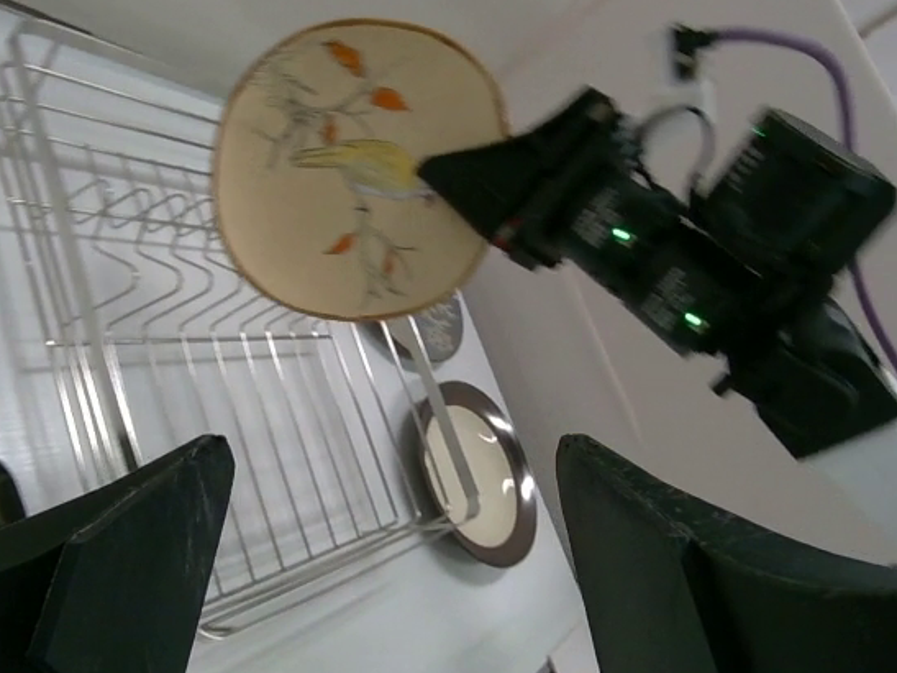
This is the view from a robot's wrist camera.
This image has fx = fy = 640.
From the camera's view, the dish rack near (166, 350) is located, with respect to the hand, on the left.
The tan plate near (333, 225) is the target; the vertical direction the dish rack near (166, 350) needs to travel in the image is up.
Given the location of the painted bird near (376, 168), the move that brings the dish rack near (166, 350) there in camera terms is 17.5 centimetres right, 11.3 centimetres up and 10.1 centimetres back.
The sideways direction that takes the gripper toward the tan plate near (333, 225) is left.
